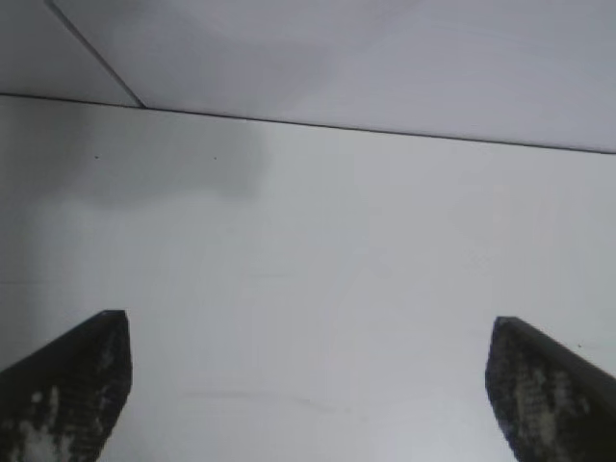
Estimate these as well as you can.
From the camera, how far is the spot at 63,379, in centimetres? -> Approximately 9.0 cm.
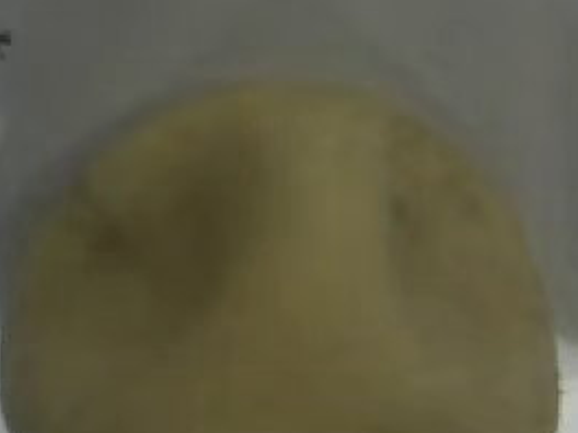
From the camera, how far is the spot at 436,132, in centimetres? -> Approximately 13.3 cm.
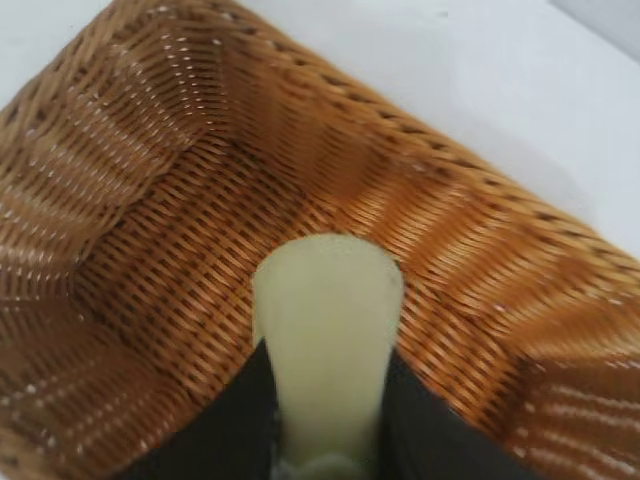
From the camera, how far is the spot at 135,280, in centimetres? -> Approximately 25.9 cm.
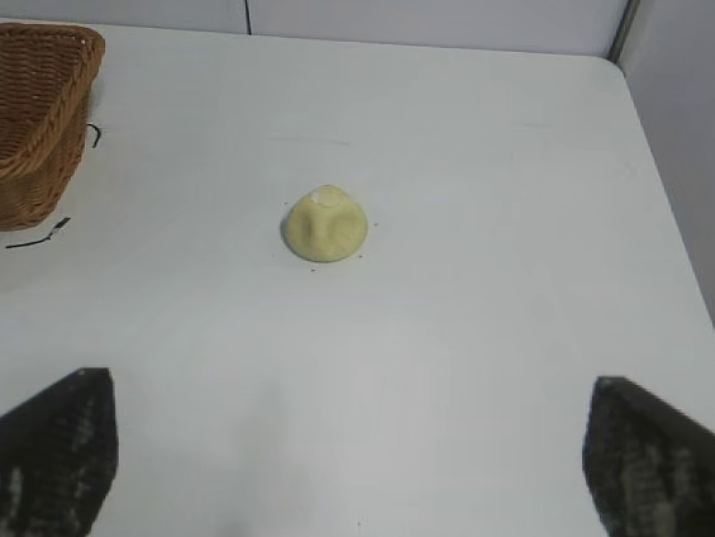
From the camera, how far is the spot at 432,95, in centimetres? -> Approximately 63.2 cm.
